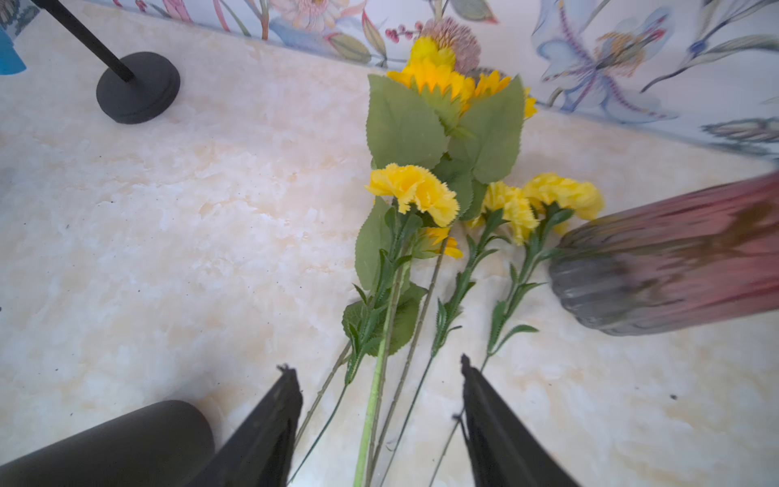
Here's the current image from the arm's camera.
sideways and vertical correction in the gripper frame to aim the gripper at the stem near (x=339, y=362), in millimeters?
44 mm to the left and 147 mm down

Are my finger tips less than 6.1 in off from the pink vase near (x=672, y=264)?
No

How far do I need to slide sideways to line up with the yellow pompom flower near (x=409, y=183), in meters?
0.019 m to the right

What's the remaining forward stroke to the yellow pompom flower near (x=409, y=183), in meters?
Approx. 0.126 m

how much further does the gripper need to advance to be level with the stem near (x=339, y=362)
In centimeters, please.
Approx. 13.2 cm

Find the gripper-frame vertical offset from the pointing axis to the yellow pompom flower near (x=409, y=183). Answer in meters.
0.031 m up

